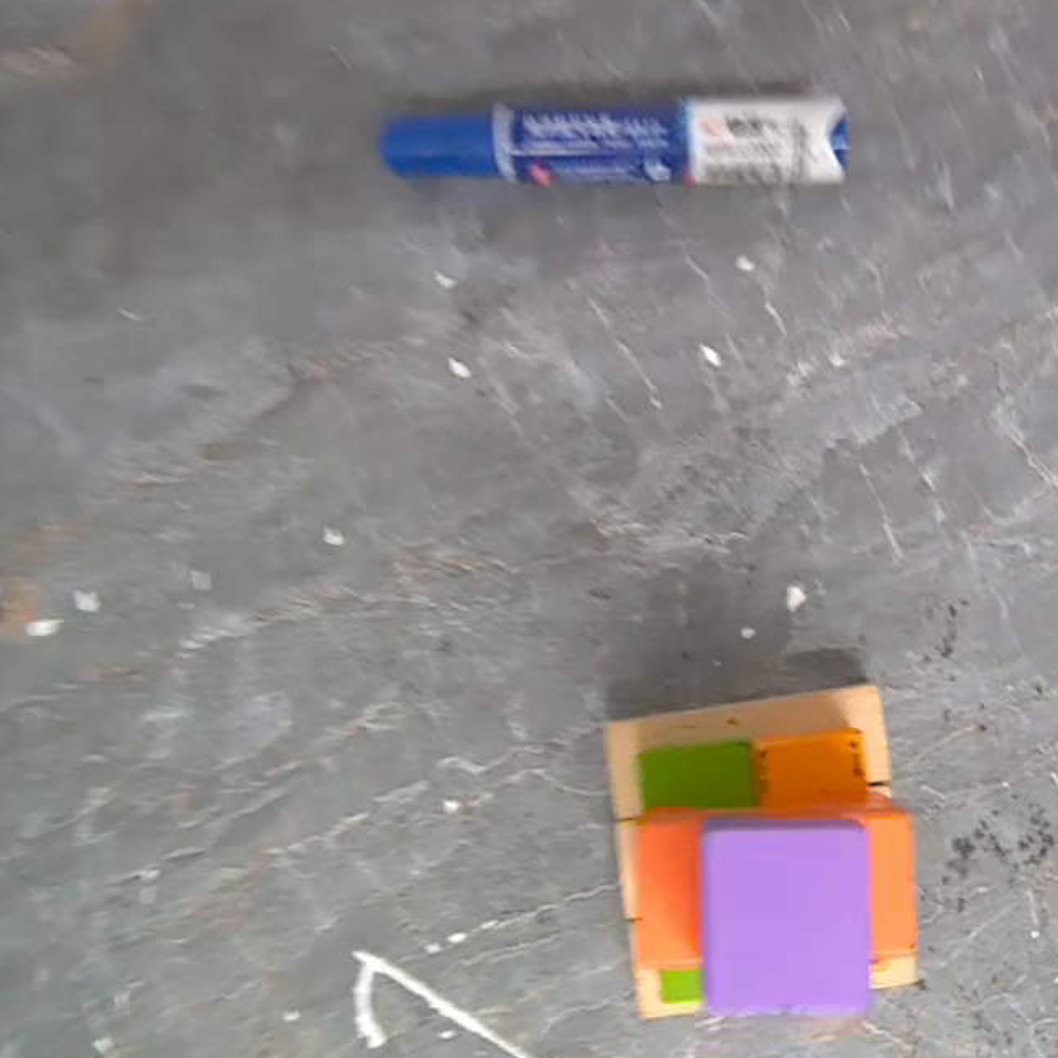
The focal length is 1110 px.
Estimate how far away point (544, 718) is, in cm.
31.4
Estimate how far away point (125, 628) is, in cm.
31.7
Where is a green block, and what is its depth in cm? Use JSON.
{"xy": [699, 774], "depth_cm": 28.3}
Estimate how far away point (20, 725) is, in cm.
31.6
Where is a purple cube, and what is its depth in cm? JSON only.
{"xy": [786, 869], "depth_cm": 19.3}
